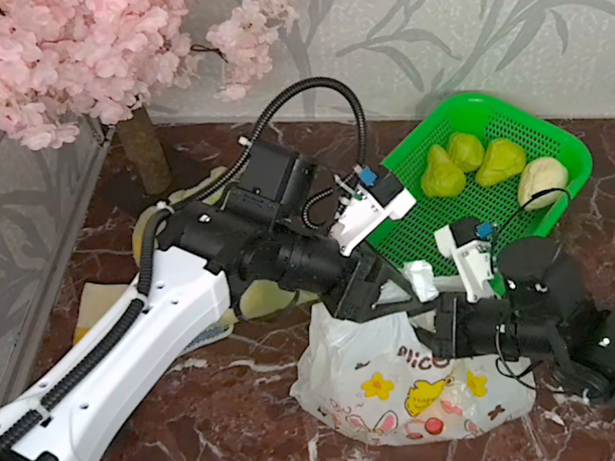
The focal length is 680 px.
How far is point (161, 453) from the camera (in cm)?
86.8
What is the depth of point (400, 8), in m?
1.104
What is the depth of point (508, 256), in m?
0.635
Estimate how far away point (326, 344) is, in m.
0.805
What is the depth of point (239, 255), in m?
0.546
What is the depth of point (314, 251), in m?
0.654
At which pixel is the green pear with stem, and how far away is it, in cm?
(441, 179), 107.1 cm
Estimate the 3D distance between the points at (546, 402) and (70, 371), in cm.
63.8
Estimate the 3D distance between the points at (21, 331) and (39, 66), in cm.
50.0
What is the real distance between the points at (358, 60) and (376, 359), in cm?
58.9
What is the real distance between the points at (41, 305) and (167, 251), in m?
0.645
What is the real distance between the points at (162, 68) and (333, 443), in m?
0.541
